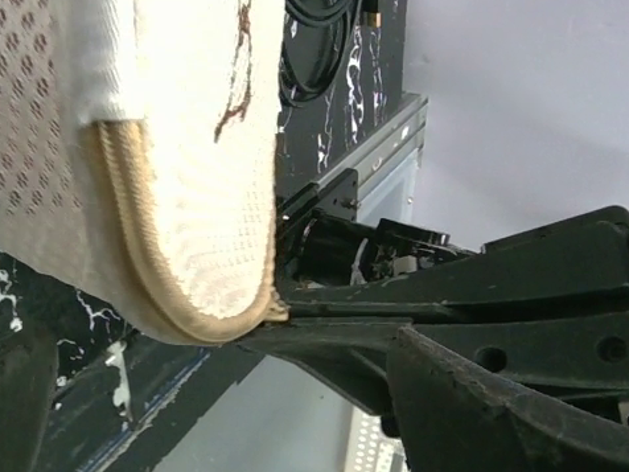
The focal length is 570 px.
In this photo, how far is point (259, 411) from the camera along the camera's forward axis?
54.1cm

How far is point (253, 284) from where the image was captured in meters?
0.162

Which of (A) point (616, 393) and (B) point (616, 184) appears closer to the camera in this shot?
(A) point (616, 393)

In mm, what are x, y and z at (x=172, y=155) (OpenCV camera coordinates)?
(-27, -15, 108)

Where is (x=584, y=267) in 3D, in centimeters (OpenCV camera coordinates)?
(8.3, 1.0, 19.1)

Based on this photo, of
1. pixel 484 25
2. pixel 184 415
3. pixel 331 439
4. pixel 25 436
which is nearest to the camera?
pixel 25 436

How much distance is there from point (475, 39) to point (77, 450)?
1.817 ft

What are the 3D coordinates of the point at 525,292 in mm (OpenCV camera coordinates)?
(66, 18, 192)

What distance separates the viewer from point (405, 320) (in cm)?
19.3

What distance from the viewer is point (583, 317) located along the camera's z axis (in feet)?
0.605

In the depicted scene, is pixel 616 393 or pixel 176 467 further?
pixel 176 467

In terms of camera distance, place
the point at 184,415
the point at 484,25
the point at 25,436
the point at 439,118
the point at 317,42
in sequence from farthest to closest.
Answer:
the point at 439,118 → the point at 484,25 → the point at 317,42 → the point at 184,415 → the point at 25,436

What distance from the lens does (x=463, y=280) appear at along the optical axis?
19.7 centimetres

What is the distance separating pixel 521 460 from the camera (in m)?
0.084

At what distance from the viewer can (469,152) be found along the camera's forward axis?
2.310ft

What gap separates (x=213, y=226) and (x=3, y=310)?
17.7 cm

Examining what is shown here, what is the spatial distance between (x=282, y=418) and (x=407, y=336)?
494mm

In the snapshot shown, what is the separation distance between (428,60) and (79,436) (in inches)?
21.25

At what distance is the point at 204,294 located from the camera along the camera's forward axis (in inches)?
5.12

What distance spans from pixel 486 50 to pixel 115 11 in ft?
1.996

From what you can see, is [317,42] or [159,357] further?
[317,42]

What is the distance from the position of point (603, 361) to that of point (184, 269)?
130 mm

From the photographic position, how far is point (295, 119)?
0.461 meters
